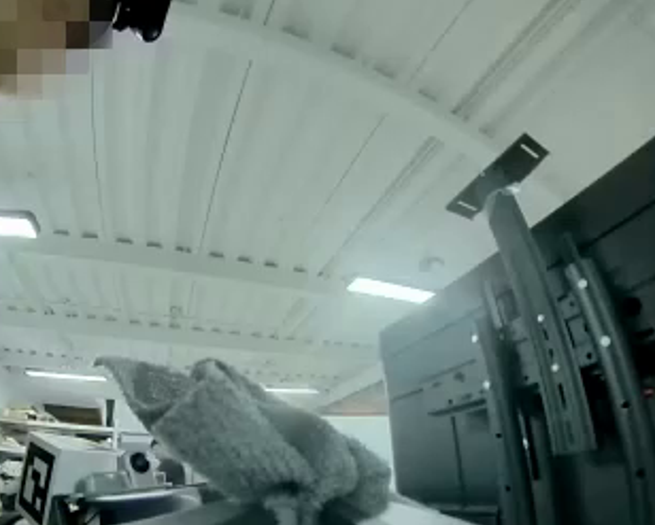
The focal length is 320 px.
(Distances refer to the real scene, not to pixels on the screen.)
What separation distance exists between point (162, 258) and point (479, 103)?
2385mm

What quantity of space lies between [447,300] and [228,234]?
191.6cm

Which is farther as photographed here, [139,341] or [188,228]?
[139,341]

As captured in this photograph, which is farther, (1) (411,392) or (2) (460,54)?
(2) (460,54)

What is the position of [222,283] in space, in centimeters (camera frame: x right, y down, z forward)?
(-87.8, 16.1, 261.0)

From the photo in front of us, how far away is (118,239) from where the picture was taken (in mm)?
2261

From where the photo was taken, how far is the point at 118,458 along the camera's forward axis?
0.18m

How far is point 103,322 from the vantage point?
3.21 m

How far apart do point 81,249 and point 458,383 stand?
103.76 inches

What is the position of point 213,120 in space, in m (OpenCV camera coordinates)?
(-0.595, -0.783, 1.661)

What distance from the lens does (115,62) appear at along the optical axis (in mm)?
1301

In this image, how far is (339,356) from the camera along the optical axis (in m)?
4.38

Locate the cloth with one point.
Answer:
[256, 447]

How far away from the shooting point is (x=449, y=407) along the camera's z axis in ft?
2.12

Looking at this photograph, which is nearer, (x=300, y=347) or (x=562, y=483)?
(x=562, y=483)

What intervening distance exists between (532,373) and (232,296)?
2.93 meters

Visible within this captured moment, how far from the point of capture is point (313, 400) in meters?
5.04

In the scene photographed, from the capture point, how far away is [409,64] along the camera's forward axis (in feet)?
4.98
